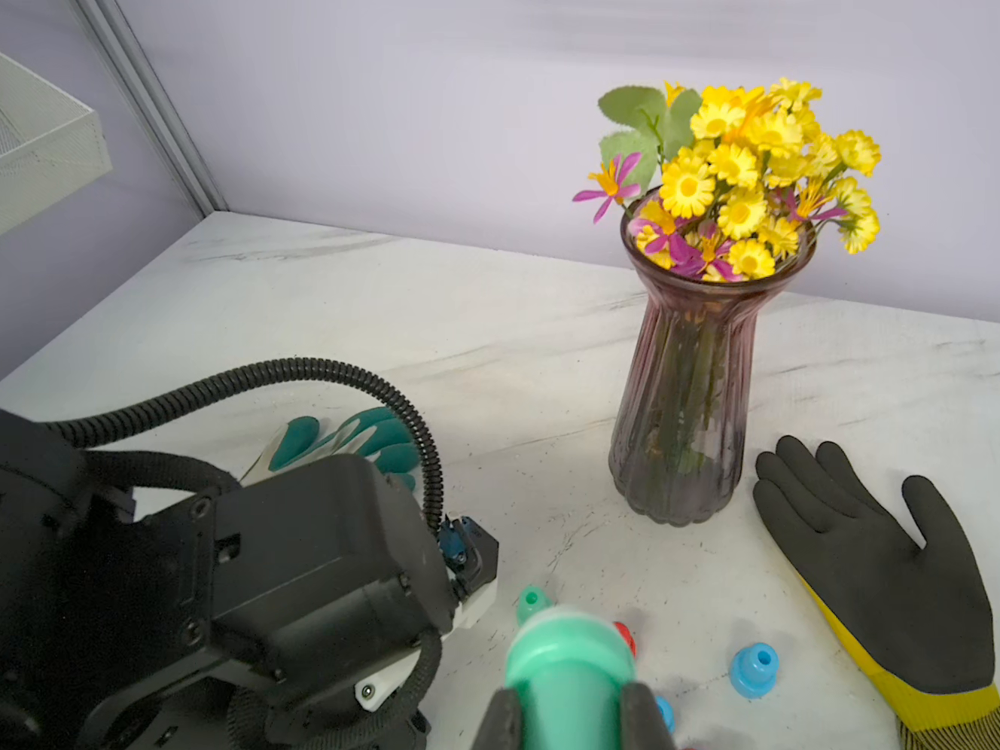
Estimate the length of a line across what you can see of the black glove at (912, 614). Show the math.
Real span ≈ 9.9 cm
Edges: (848, 650), (981, 576)
Span in pixels = √((981 − 848)² + (650 − 576)²) = 152 px
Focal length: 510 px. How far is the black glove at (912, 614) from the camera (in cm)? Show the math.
Depth = focal length × real span / span in pixels = 510 × 9.9 / 152 = 33.2 cm
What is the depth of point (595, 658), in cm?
9.1
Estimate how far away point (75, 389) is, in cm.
52.1
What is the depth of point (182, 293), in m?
0.614
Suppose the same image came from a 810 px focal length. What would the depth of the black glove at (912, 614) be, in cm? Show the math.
Depth = focal length × real span / span in pixels = 810 × 9.9 / 152 = 52.8 cm
